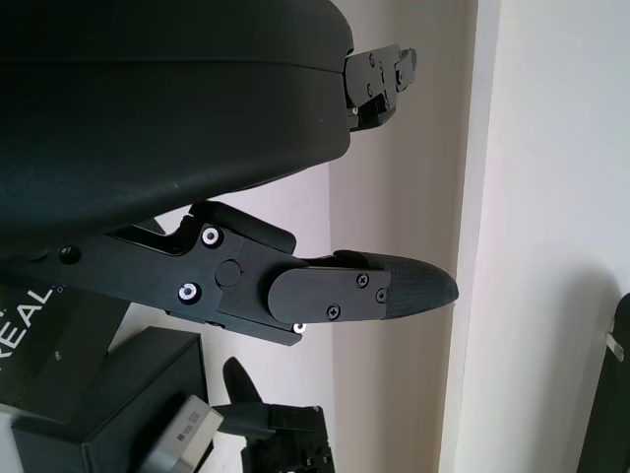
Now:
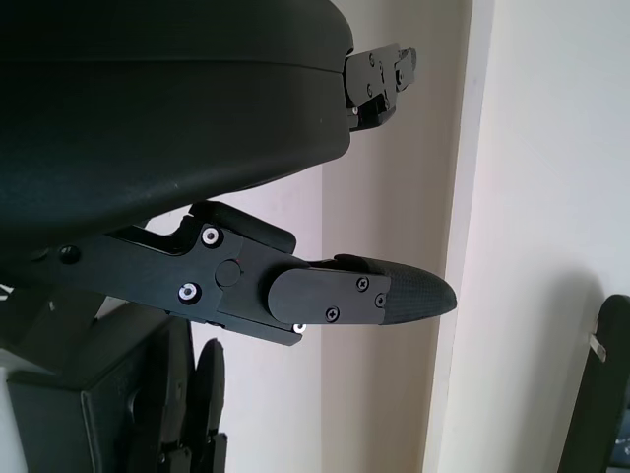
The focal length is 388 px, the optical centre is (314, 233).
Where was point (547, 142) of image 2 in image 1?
[559, 138]
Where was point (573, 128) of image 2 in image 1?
[585, 123]
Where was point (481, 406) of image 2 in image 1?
[496, 407]
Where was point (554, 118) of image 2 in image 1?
[565, 114]
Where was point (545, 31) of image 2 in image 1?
[555, 24]
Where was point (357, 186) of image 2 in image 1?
[364, 190]
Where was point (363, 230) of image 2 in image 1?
[372, 233]
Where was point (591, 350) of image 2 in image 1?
[608, 349]
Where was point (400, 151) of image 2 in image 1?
[407, 153]
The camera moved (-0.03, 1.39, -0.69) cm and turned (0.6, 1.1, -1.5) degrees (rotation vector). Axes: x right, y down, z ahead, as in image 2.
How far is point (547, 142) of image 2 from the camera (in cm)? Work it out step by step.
In image 1: (559, 138)
Lens distortion: small
Corrected for the turn = (559, 138) rotated by (-0.6, -1.1, 1.5) degrees = (550, 150)
Parallax in y = 150 - 142 = 8 px, too small to triangulate
Depth: about 56.9 cm
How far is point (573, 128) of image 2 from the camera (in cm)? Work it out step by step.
In image 1: (585, 123)
Lens distortion: small
Corrected for the turn = (585, 123) rotated by (-0.6, -1.1, 1.5) degrees = (576, 136)
Parallax in y = 136 - 128 = 8 px, too small to triangulate
Depth: about 56.0 cm
